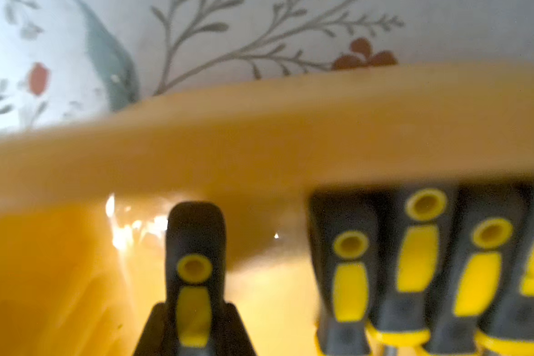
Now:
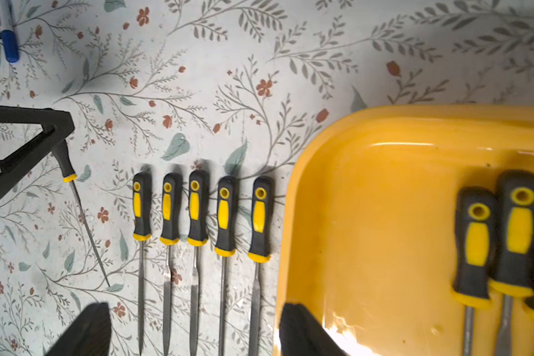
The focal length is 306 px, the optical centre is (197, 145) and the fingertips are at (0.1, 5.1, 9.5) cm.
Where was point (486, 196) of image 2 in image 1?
[365, 210]
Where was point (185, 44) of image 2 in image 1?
out of view
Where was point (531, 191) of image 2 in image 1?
[441, 192]
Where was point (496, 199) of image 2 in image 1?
[382, 213]
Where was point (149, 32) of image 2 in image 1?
out of view
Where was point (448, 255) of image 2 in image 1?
[312, 293]
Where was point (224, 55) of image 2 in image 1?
out of view
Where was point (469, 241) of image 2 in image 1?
[337, 293]
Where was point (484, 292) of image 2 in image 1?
[362, 346]
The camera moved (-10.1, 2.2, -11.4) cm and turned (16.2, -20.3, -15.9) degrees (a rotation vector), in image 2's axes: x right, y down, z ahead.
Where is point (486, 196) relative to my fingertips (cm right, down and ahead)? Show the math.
Same point in image 1: (365, 210)
Lens distortion: small
With the camera's turn undone = (365, 210) rotated by (-16.2, 20.3, 15.9) degrees = (542, 444)
Shift in y = 444 − 196 = 248 px
Pixels from centre = 444 − 145 = 299 px
Depth = (focal length × move down − pixels from centre × move ahead) ÷ shift = (306 × 2.2 − 299 × (-11.4)) ÷ 248 = (673.2 − (-3408.6)) ÷ 248 = 4081.8 ÷ 248 = 16.5 cm
Right of the camera ≈ 15.6 cm
Down from the camera ≈ 2.6 cm
From the fingertips = (right, down, depth) − fingertips = (15.6, 2.6, 16.5) − (0.1, 5.1, 9.5) = (15.5, -2.5, 7.0) cm
Between the fingers? no
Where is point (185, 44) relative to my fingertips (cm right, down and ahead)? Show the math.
Same point in image 1: out of view, so can't triangulate
Depth by eye ≈ 28.0 cm
Right of the camera ≈ -1.1 cm
Down from the camera ≈ -8.6 cm
From the fingertips = (right, down, depth) − fingertips = (-1.1, -8.6, 28.0) − (0.1, 5.1, 9.5) = (-1.2, -13.7, 18.5) cm
Between the fingers? no
